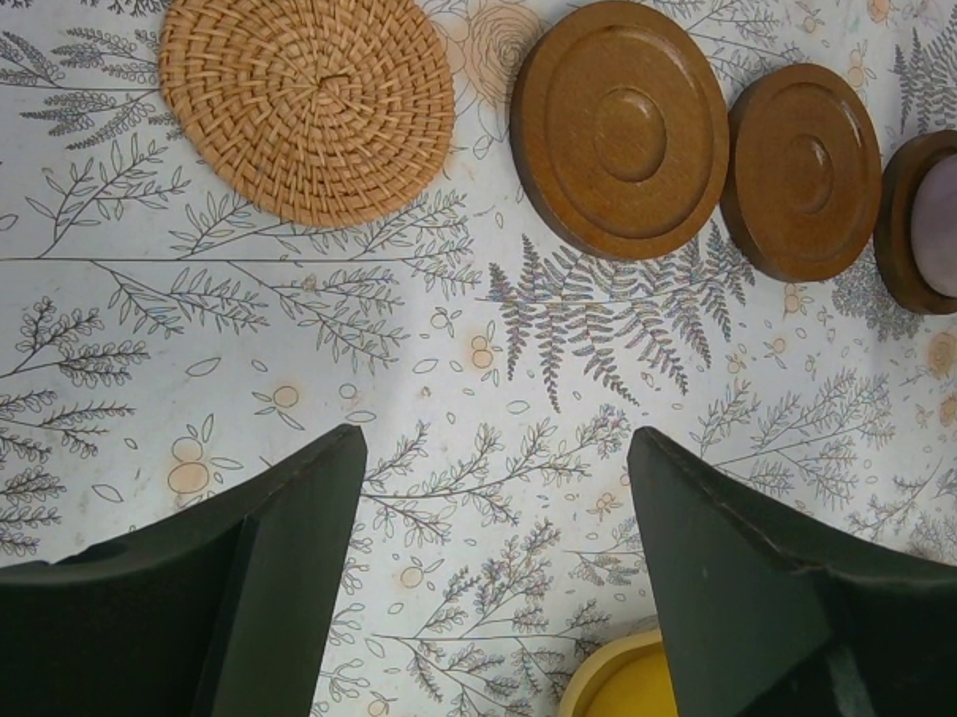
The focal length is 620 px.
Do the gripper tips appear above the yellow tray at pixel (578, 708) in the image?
Yes
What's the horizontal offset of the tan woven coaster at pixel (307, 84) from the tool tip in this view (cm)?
Left by 6.6 cm
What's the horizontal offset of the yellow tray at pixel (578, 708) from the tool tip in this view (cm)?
Right by 3.4 cm
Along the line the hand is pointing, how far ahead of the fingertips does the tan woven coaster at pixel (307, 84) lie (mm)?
129 mm
